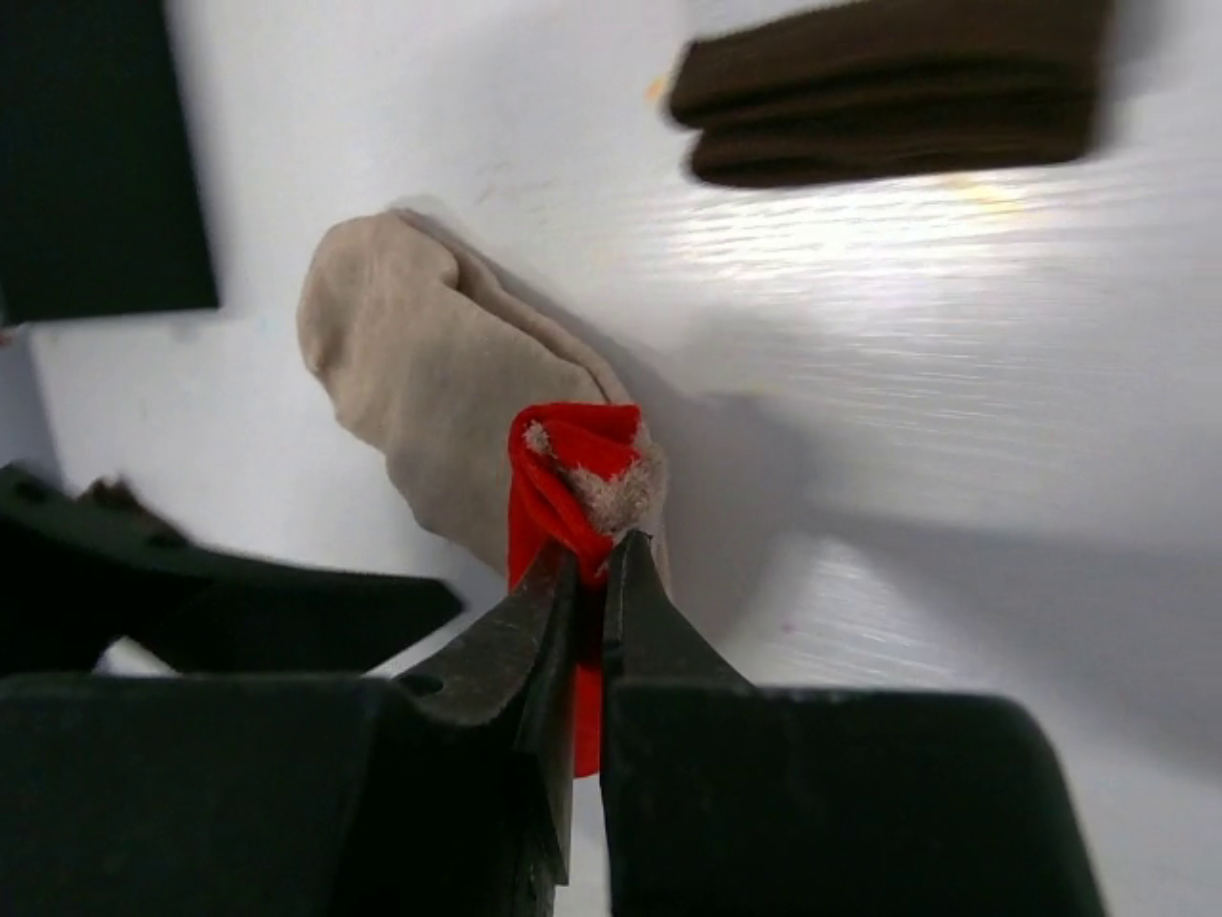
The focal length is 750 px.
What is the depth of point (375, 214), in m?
0.222
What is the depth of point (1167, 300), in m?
0.110
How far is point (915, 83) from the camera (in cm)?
11.7
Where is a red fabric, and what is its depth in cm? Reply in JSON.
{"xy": [592, 438], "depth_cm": 13.7}
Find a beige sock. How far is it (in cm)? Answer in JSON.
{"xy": [426, 354], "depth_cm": 20.6}
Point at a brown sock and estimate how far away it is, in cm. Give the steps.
Location: (867, 86)
Endpoints: (670, 107), (1098, 69)
Apparent span = √((1098 − 670)² + (107 − 69)²) = 430 px
Physical span ≈ 6.8 cm
Distance = focal length × physical span ÷ apparent span = 750 × 6.8 ÷ 430 = 11.9 cm
